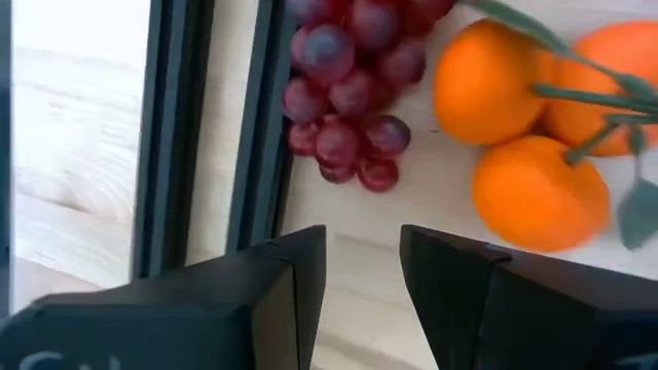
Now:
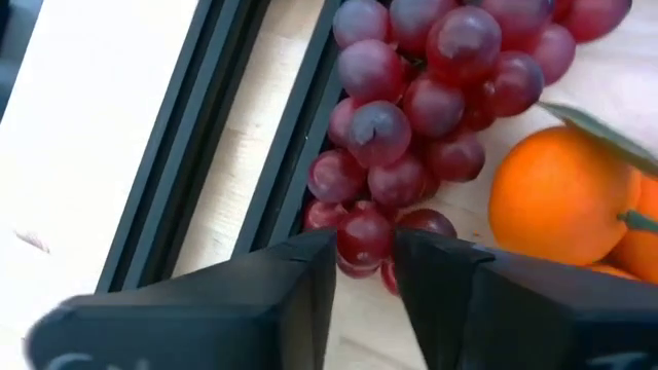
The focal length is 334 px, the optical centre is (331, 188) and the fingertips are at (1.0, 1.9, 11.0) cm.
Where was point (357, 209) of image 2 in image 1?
[326, 122]
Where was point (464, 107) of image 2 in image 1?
[398, 18]
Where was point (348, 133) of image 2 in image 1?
[303, 58]
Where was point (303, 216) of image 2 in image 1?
[286, 140]
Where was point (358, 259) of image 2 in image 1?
[335, 167]
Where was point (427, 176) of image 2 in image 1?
[379, 84]
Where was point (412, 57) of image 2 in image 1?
out of view
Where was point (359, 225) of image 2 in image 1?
[330, 137]
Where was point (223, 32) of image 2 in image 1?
[182, 2]
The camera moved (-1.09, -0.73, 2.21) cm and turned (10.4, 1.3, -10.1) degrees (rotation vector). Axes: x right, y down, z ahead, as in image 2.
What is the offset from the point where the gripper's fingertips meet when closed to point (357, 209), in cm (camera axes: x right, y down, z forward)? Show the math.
In image 1: (326, 122)
Lens distortion: small
Without the rotation = (326, 122) rotated by (-10.4, -1.3, 10.1) degrees = (325, 183)
Parallax in x = 325 − 357 = -32 px
Pixels from centre = 325 − 331 = -6 px
Depth = (focal length × move right − pixels from centre × move ahead) / parallax = (334 × (-1.09) − (-6) × 2.21) / (-32) = (-364.06 − (-13.26)) / (-32) = -350.8 / (-32) = 11.0 cm
Right of the camera = (x − centre x) × depth / focal length = (357 − 331) × 11.0 / 334 = 0.9 cm
Down from the camera = (y − centre y) × depth / focal length = (209 − 188) × 11.0 / 334 = 0.7 cm
From the fingertips = (right, down, depth) − fingertips = (0.9, 0.7, 11.0) − (1.0, 1.9, 11.0) = (-0.1, -1.2, 0.0) cm
Between the fingers? maybe
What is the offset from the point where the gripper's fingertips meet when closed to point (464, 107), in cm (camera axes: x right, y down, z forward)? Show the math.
In image 1: (398, 18)
Lens distortion: small
Without the rotation = (398, 18) rotated by (-10.4, -1.3, 10.1) degrees = (408, 101)
Parallax in x = 408 − 464 = -56 px
Pixels from centre = 408 − 331 = 77 px
Depth = (focal length × move right − pixels from centre × move ahead) / parallax = (334 × (-1.09) − 77 × 2.21) / (-56) = (-364.06 − 170.17) / (-56) = -534.23 / (-56) = 9.5 cm
Right of the camera = (x − centre x) × depth / focal length = (464 − 331) × 9.5 / 334 = 3.8 cm
Down from the camera = (y − centre y) × depth / focal length = (107 − 188) × 9.5 / 334 = -2.3 cm
From the fingertips = (right, down, depth) − fingertips = (3.8, -2.3, 9.5) − (1.0, 1.9, 11.0) = (2.8, -4.2, -1.5) cm
Between the fingers? no
